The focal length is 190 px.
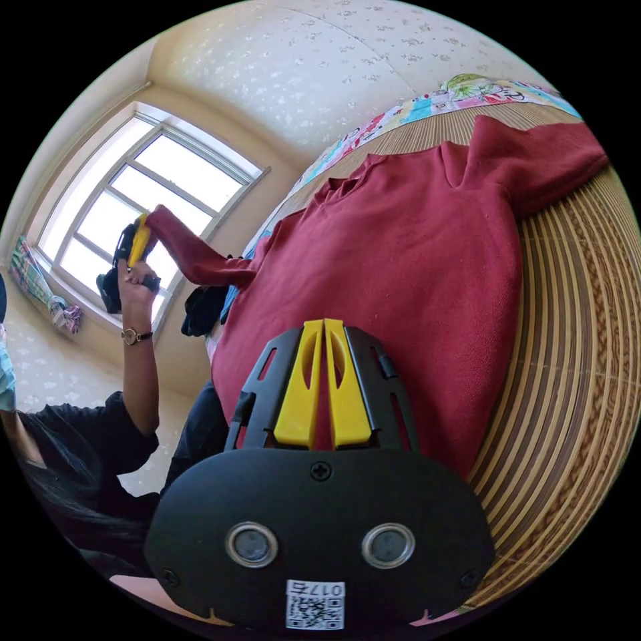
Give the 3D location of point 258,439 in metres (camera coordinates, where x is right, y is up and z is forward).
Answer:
(-0.022, -0.040, 0.058)

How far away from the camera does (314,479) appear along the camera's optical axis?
4.2 cm

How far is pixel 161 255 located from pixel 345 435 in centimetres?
199.9

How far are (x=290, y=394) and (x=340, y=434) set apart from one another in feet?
0.09

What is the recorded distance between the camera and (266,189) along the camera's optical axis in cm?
153.4

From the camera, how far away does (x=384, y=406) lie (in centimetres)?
6.8

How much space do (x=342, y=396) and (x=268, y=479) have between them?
0.139 ft

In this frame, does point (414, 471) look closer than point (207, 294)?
Yes

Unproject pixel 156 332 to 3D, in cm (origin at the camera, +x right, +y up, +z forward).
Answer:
(-142.1, -5.2, 126.1)

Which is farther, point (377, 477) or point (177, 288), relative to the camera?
point (177, 288)

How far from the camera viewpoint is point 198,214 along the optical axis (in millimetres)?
1400

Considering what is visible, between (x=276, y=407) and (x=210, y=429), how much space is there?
43.0cm

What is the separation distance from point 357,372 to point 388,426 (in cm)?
2.8

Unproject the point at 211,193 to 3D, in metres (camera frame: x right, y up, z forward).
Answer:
(-1.111, 1.361, 1.439)

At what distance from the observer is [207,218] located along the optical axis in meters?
1.45

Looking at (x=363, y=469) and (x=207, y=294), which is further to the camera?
(x=207, y=294)

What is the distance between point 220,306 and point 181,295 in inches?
40.90

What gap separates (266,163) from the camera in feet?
4.79

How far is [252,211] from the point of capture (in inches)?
60.20

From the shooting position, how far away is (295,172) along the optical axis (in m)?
1.59

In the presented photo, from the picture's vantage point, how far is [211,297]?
66.6 centimetres

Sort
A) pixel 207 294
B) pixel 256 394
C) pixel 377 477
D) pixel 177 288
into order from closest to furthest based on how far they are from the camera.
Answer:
pixel 377 477, pixel 256 394, pixel 207 294, pixel 177 288

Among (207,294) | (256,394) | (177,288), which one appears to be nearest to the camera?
(256,394)
